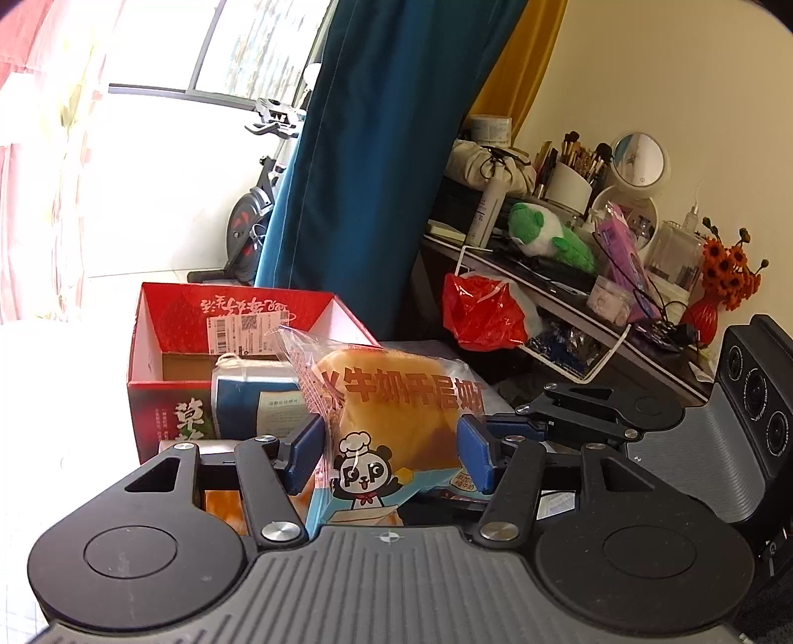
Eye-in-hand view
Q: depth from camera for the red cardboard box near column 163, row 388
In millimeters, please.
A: 282mm or so.
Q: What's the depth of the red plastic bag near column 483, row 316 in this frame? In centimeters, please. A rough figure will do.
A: The red plastic bag near column 483, row 316 sits about 63cm away.
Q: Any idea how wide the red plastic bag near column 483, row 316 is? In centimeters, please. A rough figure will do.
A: roughly 14cm
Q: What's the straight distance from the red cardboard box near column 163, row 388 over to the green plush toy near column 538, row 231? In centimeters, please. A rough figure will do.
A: It comes to 69cm.
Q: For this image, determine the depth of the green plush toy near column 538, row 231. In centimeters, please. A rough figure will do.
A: 68cm or so.
